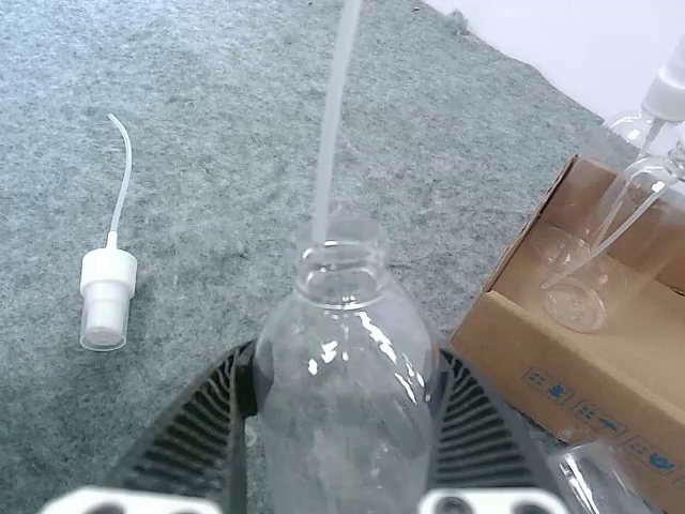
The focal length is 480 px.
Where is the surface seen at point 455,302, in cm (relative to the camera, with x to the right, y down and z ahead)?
(5.6, 2.4, 26.0)

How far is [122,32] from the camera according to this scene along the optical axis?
0.35 meters

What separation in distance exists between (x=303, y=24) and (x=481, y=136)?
184 mm

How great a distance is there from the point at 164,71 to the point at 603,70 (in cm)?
38.7

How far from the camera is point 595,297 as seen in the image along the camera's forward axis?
10.57 inches

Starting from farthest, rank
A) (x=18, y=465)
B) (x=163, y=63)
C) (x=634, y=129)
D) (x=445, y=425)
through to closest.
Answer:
(x=163, y=63) → (x=634, y=129) → (x=18, y=465) → (x=445, y=425)

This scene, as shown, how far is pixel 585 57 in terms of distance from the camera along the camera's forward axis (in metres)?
0.46

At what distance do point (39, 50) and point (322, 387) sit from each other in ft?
1.09

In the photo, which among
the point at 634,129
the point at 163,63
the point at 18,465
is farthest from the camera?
the point at 163,63

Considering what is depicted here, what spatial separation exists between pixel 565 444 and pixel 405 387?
14.0 cm

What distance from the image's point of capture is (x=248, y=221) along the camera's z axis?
0.26 metres

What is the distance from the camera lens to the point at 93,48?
1.098 feet

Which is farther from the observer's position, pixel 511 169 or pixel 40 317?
pixel 511 169

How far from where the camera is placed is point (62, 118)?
0.29 metres

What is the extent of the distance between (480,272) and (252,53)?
0.24 m

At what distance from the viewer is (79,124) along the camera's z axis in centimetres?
28.5

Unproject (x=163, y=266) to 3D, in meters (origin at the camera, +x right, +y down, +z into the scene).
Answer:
(-0.092, 0.004, 0.236)

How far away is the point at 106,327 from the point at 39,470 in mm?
56

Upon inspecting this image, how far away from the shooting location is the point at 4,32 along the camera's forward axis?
1.072 feet

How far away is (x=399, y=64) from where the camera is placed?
415 mm

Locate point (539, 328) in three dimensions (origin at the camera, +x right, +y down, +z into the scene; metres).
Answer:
(0.076, 0.028, 0.195)

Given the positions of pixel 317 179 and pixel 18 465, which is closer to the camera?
pixel 18 465

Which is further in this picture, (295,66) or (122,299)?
(295,66)
